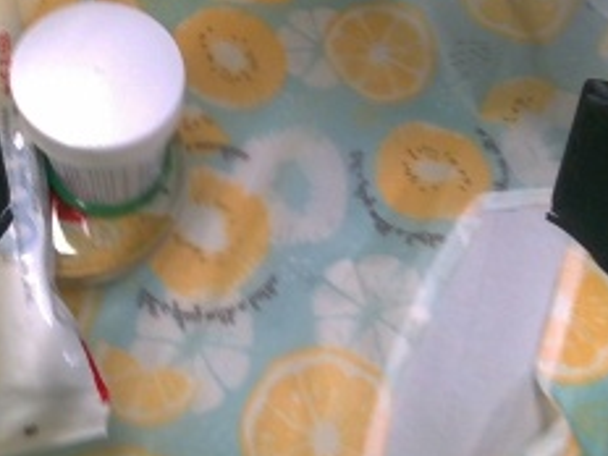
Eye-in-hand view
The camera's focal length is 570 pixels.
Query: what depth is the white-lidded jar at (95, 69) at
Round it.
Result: The white-lidded jar at (95, 69) sits about 13 centimetres away.
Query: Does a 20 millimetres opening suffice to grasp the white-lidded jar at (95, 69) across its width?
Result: nope
